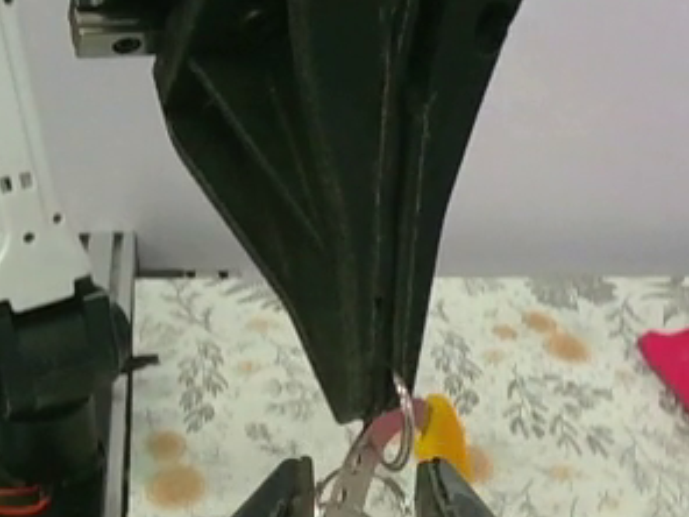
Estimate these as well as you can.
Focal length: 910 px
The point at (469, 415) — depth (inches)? That's 26.7 in.
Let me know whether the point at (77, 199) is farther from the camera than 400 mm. Yes.
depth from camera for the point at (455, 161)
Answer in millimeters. Around 172 mm.
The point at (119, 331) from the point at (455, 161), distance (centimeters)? approx 40.5 cm
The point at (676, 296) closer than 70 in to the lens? Yes.
